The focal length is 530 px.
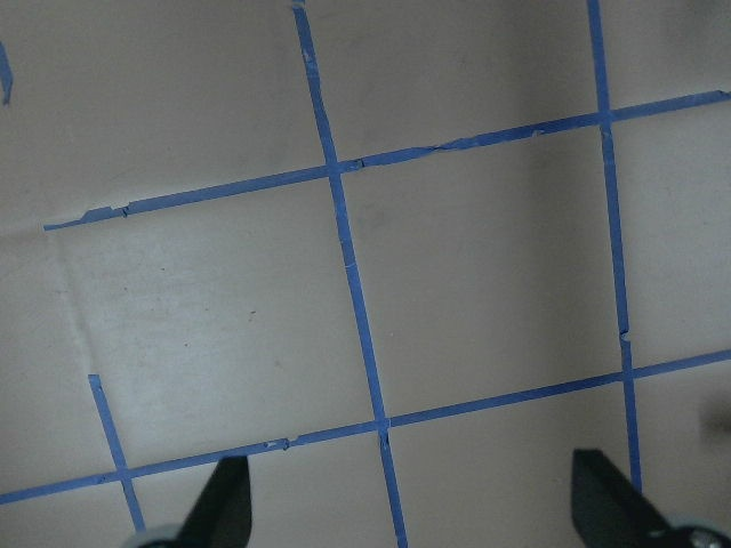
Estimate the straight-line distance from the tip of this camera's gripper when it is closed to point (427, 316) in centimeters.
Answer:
32.6

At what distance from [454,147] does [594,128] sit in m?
0.123

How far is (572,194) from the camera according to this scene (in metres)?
0.467

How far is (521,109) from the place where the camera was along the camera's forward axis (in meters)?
0.450

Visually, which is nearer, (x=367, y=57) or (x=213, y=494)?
(x=213, y=494)

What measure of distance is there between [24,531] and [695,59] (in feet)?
2.447

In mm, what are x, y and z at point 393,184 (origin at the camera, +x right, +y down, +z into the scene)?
(22, -77, 457)

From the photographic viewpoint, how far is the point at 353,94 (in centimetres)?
44.1

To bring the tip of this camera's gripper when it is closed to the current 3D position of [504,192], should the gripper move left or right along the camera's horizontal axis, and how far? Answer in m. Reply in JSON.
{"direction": "right", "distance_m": 0.107}

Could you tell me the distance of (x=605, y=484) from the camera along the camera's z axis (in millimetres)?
124

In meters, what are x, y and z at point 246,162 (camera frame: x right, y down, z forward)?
(-0.103, -0.094, 0.448)

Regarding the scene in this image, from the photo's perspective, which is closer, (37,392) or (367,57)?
(367,57)

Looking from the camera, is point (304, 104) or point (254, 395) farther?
point (254, 395)

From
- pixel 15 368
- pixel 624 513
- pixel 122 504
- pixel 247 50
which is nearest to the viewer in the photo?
pixel 624 513

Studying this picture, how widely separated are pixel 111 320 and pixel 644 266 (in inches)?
18.93

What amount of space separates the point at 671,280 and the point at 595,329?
0.267 feet

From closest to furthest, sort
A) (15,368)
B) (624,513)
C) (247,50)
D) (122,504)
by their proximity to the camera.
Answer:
(624,513) → (247,50) → (15,368) → (122,504)

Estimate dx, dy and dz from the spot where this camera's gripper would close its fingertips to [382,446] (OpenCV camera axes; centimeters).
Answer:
(0.2, 10.7, 34.5)

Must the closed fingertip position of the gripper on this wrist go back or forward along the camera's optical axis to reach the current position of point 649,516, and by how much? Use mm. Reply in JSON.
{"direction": "back", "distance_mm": 50}

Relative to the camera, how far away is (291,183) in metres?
0.453

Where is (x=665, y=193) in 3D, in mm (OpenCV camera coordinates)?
(264, -72, 470)

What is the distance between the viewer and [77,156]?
44.0 centimetres

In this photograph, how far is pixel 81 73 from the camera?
42.8 cm

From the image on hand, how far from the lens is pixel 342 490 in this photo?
512mm

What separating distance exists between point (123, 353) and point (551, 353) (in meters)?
0.389

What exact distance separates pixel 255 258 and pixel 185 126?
0.405ft

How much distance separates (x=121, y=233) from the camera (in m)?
0.454
